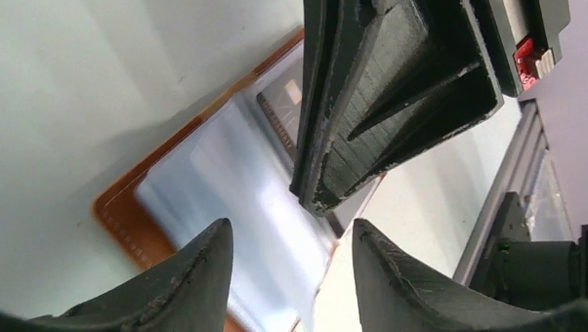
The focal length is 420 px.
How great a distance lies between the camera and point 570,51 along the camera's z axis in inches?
21.43

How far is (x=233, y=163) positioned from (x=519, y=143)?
0.45 metres

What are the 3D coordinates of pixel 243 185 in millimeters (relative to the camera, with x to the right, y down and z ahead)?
(-22, 8, 180)

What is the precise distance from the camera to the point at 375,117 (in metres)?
0.15

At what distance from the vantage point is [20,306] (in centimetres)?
12.3

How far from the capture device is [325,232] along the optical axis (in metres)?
0.21

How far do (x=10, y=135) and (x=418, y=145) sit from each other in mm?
136

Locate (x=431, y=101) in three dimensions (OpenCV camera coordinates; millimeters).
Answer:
(51, -24, 155)

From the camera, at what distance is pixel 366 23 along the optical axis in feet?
0.39

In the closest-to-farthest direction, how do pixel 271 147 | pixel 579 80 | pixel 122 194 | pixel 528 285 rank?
pixel 122 194, pixel 271 147, pixel 528 285, pixel 579 80

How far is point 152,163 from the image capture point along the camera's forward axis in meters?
0.15

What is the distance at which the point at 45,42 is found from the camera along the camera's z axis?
13.9cm

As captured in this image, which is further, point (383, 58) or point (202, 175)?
point (202, 175)

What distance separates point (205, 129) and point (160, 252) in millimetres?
52

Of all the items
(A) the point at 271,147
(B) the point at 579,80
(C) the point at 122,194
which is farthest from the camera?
(B) the point at 579,80

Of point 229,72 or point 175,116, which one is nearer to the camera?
point 175,116

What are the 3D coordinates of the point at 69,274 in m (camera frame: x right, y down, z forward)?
(-0.072, 0.035, 0.134)

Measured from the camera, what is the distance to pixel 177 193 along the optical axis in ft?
0.51

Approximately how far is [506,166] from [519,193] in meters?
0.04

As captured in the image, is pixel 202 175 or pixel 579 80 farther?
pixel 579 80

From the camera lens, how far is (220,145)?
0.17m

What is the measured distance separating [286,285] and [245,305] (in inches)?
0.93
